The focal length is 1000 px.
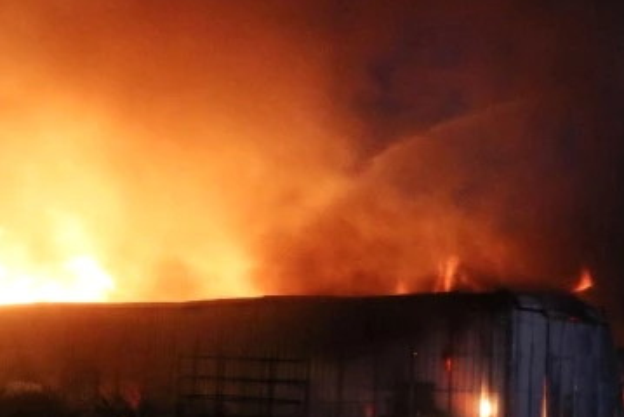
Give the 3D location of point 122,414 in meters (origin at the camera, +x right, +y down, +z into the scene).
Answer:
(-4.34, 4.73, 23.31)

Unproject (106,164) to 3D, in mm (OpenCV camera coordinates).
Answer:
(-8080, -1750, 40062)

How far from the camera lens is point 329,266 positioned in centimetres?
3650

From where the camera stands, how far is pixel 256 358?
2287 centimetres

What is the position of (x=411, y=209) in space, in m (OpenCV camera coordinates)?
(3.68, 0.03, 37.11)

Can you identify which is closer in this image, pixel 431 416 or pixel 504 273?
pixel 431 416

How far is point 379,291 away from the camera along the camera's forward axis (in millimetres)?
35355

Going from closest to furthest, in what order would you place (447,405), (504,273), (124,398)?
(447,405), (124,398), (504,273)

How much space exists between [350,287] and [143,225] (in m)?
9.12

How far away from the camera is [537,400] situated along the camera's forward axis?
823 inches

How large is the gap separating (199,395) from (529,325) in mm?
7875

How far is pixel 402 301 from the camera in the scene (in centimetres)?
2143

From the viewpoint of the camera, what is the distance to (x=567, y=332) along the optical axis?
22.5 m

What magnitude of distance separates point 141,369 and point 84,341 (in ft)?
7.61

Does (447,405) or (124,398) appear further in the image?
(124,398)

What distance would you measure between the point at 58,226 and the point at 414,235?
14.1m

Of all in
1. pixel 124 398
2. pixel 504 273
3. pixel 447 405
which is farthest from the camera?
pixel 504 273

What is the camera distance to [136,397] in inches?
968

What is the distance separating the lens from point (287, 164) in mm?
38863

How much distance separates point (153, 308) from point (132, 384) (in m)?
1.93

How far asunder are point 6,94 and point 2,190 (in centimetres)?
386

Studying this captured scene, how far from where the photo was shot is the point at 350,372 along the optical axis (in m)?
21.6

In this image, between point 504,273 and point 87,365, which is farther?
point 504,273
